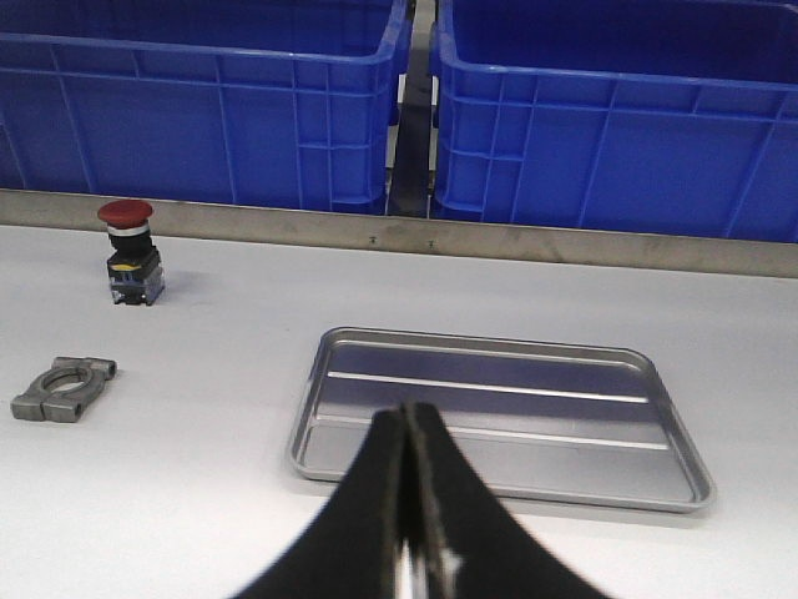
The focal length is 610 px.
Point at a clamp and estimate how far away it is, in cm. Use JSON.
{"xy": [43, 402], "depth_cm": 35.6}
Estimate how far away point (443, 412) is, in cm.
38.0
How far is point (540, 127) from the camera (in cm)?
50.4
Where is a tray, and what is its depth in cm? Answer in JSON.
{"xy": [555, 423], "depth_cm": 37.8}
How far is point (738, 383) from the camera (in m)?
0.425
